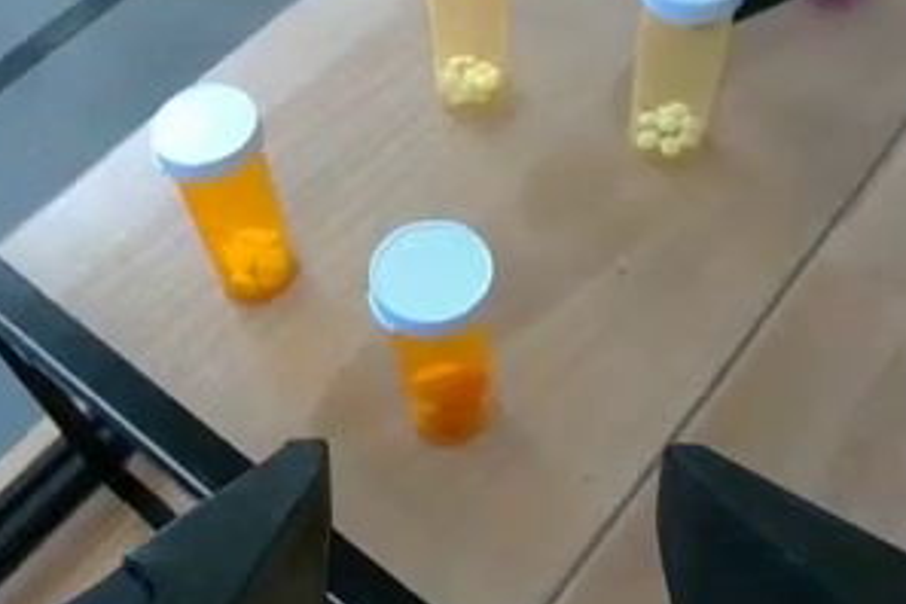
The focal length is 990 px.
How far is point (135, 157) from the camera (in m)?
0.313
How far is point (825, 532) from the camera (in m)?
0.082
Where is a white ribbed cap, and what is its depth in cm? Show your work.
Position in the image: (205, 129)
Edges: (151, 131), (257, 131)
Apparent size = 257 - 151 = 106 px
Real size ~ 2.6 cm
Distance from the camera = focal length * real size / apparent size = 990 * 2.6 / 106 = 24.3 cm
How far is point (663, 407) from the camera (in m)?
0.251
